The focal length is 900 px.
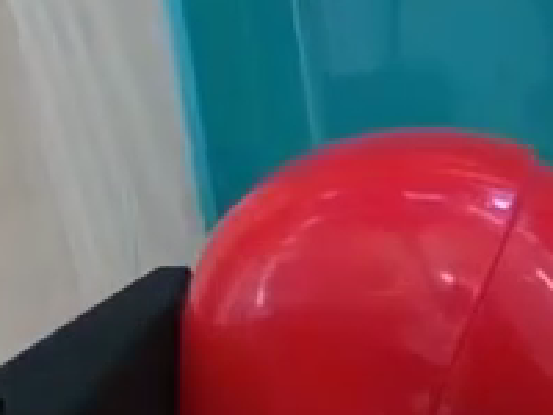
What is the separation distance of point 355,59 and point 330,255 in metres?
0.095

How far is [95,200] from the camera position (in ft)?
0.582

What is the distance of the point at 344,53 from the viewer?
0.169 metres

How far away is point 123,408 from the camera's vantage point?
8.0 centimetres

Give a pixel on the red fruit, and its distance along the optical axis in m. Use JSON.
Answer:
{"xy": [443, 383], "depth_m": 0.078}

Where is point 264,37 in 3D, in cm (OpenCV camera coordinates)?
(-0.2, -3.2, 16.7)

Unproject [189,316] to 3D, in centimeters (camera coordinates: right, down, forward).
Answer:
(-0.8, 1.1, 9.0)

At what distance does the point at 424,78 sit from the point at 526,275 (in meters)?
0.097

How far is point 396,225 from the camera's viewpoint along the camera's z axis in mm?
80

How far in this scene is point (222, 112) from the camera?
166 millimetres

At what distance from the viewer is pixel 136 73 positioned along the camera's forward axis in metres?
0.174

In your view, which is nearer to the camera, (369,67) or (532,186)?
(532,186)

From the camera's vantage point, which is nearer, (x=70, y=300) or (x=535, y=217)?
(x=535, y=217)

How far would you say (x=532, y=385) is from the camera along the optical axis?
76 mm

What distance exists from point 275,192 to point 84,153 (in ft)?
0.322

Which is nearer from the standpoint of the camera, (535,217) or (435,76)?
(535,217)

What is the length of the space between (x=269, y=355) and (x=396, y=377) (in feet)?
0.038

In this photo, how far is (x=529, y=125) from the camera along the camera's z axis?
16.7 centimetres
